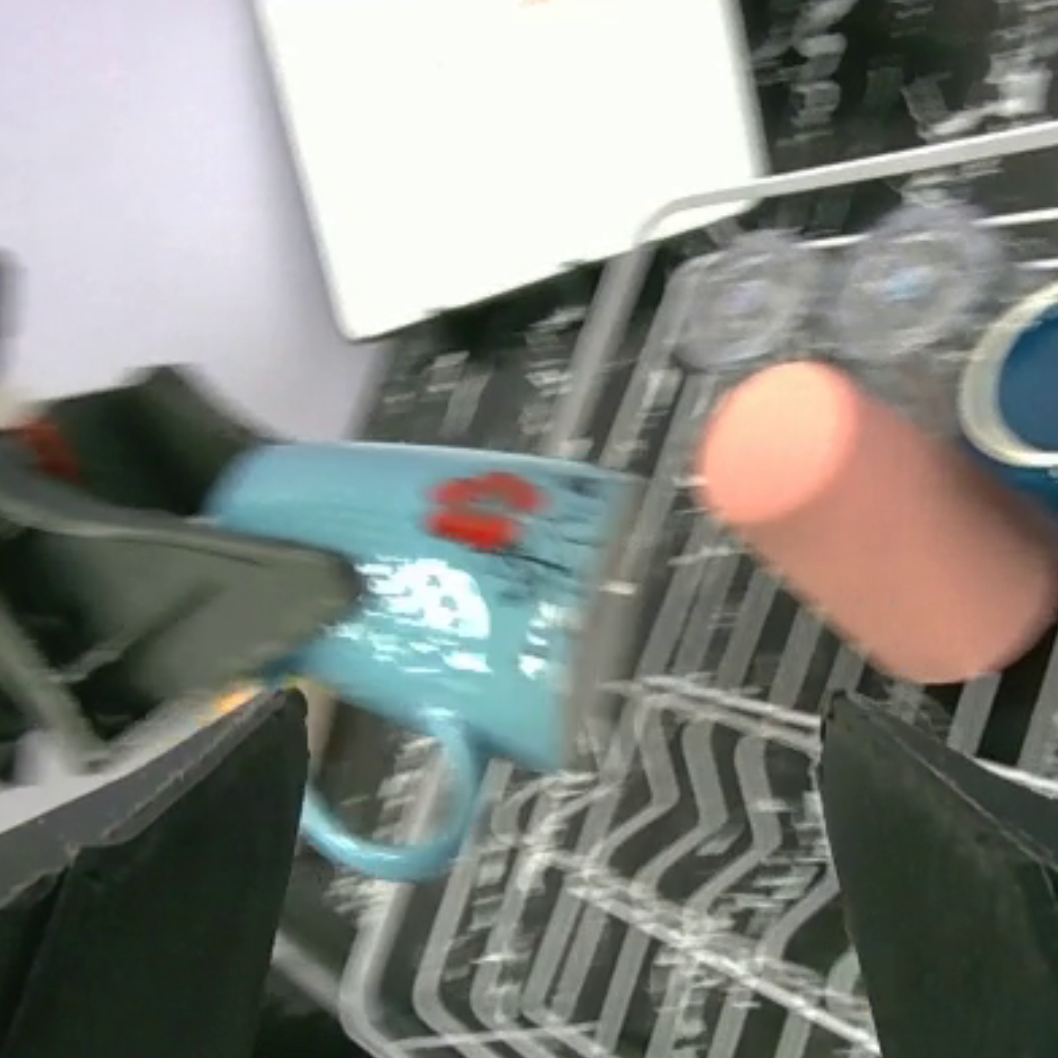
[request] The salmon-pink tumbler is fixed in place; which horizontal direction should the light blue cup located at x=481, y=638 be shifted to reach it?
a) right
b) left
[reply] a
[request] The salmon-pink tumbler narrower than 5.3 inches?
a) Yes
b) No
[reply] a
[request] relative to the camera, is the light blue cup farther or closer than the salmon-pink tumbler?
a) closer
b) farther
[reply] a
